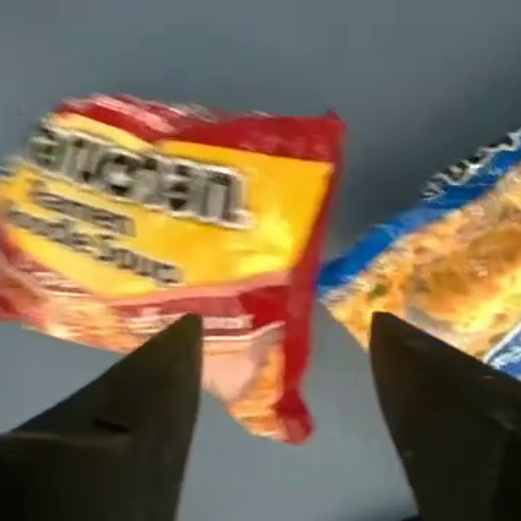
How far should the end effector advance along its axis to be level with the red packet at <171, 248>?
Roughly 2.4 cm
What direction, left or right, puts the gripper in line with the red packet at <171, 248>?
Left
